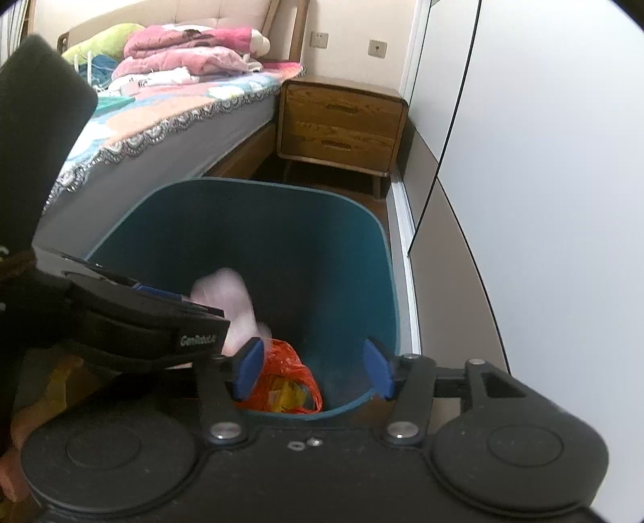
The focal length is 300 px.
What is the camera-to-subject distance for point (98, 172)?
1.010ft

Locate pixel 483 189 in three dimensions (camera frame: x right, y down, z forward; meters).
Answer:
(0.271, -0.135, 0.410)

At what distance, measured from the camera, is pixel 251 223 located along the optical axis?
1.031ft

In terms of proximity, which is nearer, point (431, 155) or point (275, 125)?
point (431, 155)

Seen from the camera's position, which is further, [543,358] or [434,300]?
[434,300]

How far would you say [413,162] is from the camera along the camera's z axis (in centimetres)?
98.9

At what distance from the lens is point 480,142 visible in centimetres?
42.6

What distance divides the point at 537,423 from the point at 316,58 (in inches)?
61.05

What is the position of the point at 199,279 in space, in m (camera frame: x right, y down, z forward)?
(-0.135, 0.005, 0.340)

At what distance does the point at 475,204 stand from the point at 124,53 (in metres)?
1.478

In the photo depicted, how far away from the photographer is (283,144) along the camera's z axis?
1.130 meters

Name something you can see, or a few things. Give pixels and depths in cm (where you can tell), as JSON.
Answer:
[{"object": "orange-red bag", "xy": [288, 382]}, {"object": "bed", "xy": [169, 132], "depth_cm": 44.4}]

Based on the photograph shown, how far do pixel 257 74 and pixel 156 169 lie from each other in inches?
27.13

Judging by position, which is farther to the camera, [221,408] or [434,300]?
[434,300]

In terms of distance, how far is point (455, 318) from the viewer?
0.448 m

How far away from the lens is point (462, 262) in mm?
460

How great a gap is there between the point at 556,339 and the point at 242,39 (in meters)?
1.219

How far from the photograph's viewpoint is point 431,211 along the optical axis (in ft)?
2.201
